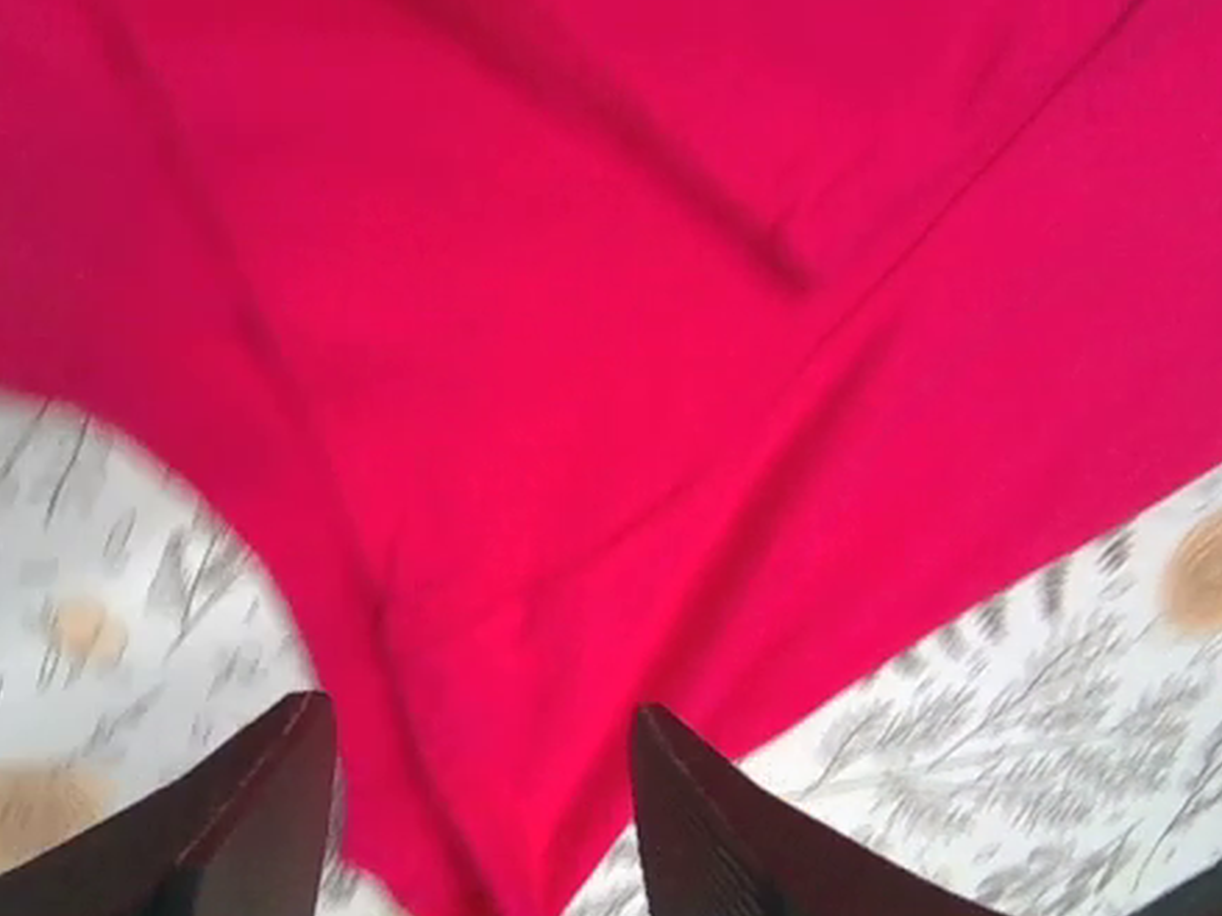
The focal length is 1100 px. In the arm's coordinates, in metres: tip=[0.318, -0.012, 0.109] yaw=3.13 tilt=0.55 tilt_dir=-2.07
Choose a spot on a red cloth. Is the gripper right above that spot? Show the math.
Red cloth: at (644, 307)
Going straight down, the gripper lands at: (357, 510)
Gap right in the image: about 0.063 m
Gap up in the image: about 0.040 m
Image right, in the arm's axes = (cos(yaw), sin(yaw)) = (cos(3.13), sin(3.13)) = (-1.000, 0.012)
Image up, in the arm's axes = (-sin(yaw), cos(yaw)) = (-0.012, -1.000)
Move = gap right * image right + gap up * image up = 0.063 * (-1.000, 0.012) + 0.040 * (-0.012, -1.000) = (-0.063, -0.039) m
Goal = tip + move = (0.318, -0.012) + (-0.063, -0.039) = (0.255, -0.051) m
Length of the move = sqrt((-0.063)^2 + (-0.039)^2) = 0.074 m
Lined up (within 0.02 m)? 0.074 >= 0.02, so no
